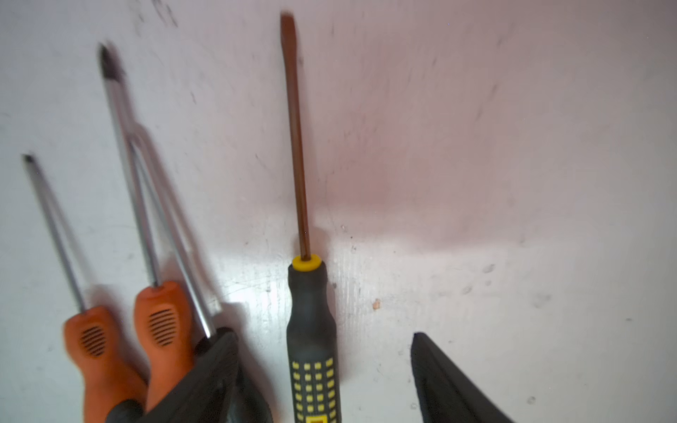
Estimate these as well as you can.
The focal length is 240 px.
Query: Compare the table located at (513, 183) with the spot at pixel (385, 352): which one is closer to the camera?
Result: the table located at (513, 183)
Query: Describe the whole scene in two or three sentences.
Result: Several screwdrivers lie on a scuffed, whitish surface, with the right side left mostly clear. A black-and-yellow one with a brownish shaft is near the middle, and tools with orange and dark handles are grouped to its left. Two dark gripper fingers reach in from the bottom edge.
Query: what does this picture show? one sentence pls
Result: A gripper's view of a few screwdrivers lying on a worn white surface.
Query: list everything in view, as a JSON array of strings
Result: ["black-and-yellow screwdriver", "orange-handled screwdriver", "orange-handled screwdriver", "dark-handled tool with a metal shaft", "white tabletop", "dark gripper fingers"]
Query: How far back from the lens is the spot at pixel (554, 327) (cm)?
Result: about 13.6 centimetres
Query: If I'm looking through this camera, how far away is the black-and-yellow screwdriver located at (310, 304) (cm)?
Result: about 10.6 centimetres
